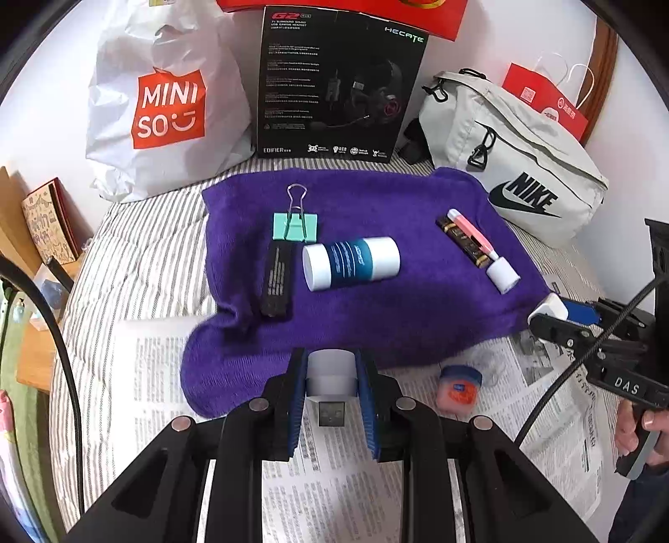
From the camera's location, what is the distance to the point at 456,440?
2.55 inches

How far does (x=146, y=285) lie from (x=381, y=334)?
0.221 meters

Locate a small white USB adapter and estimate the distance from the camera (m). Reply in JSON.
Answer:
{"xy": [330, 372], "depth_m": 0.108}

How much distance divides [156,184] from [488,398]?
0.430 metres

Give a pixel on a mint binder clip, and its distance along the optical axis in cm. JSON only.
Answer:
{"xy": [295, 226], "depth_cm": 23.7}

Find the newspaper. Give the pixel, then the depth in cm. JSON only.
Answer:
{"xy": [335, 480], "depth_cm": 13.7}

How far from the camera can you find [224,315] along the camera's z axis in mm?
153

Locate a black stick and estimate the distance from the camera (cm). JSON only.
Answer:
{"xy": [277, 282], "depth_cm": 20.2}

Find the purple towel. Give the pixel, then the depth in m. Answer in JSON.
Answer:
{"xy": [376, 318], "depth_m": 0.208}

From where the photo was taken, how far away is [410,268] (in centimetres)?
24.4

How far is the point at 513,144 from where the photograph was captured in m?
0.260

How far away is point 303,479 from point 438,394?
4.57 inches

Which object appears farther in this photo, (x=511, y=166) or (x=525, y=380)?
(x=511, y=166)

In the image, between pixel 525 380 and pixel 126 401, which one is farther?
pixel 525 380

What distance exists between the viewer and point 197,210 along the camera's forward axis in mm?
262

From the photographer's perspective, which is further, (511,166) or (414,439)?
(511,166)

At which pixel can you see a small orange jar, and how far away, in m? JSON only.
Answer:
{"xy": [458, 386], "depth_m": 0.166}

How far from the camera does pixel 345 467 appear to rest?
0.144 metres

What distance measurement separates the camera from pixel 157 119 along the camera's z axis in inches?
6.82

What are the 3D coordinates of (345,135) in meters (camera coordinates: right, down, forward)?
(0.021, -0.226, 0.326)

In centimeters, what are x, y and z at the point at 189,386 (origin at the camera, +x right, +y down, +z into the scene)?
(-9.0, 6.2, 13.9)

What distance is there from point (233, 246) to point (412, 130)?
0.408 meters

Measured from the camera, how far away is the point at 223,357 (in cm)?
14.0
